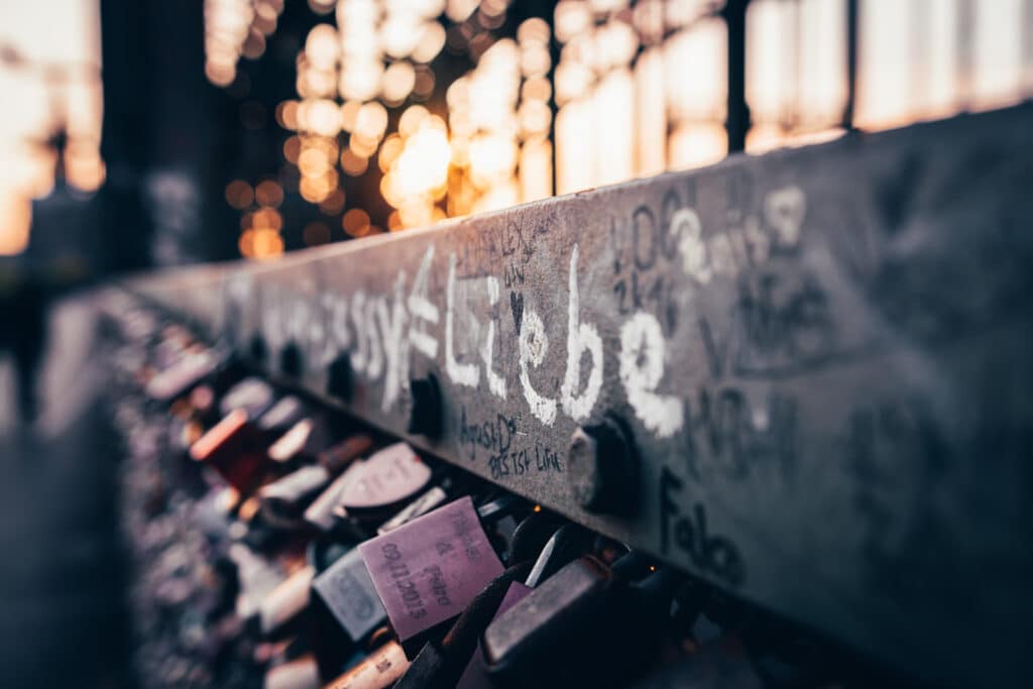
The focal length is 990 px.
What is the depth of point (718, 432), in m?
0.252
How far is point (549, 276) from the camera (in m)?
0.319
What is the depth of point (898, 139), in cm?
21.0
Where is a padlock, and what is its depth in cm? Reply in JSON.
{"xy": [431, 569], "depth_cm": 35.4}
